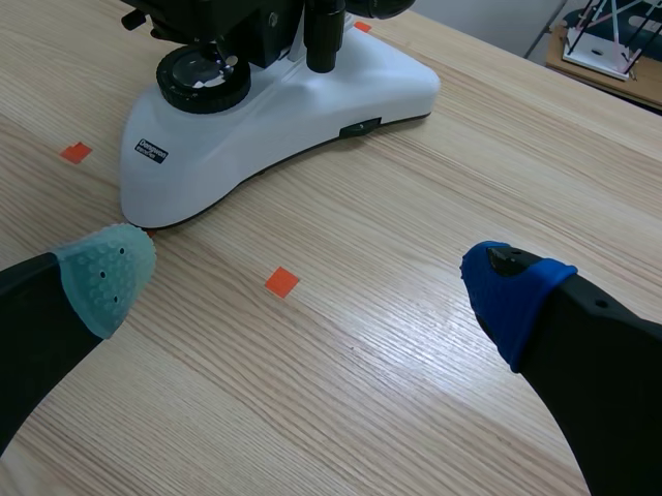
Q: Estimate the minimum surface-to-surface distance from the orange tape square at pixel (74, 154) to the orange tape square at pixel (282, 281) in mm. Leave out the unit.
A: 197
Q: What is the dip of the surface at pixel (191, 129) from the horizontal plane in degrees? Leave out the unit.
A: 29
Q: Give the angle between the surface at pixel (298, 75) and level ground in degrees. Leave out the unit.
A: 29
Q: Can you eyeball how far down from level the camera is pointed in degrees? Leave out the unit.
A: 60
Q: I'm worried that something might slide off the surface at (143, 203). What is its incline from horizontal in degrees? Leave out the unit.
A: 60
